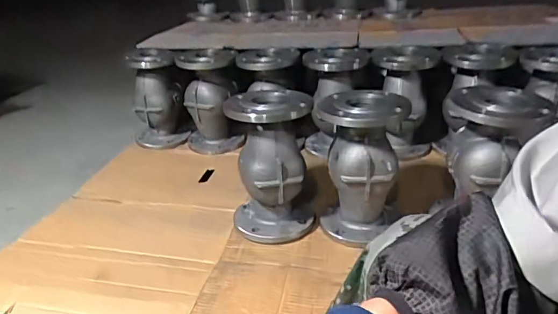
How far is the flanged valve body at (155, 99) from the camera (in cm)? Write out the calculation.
Opposite edges: (154, 48), (167, 148)
Actual size ≈ 30.8 cm
Size in the image = √((167 - 154)² + (148 - 48)²) = 101 px
Focal length ≈ 430 px
Distance from the camera = focal length × actual size / size in the image = 430 × 30.8 / 101 = 131.1 cm
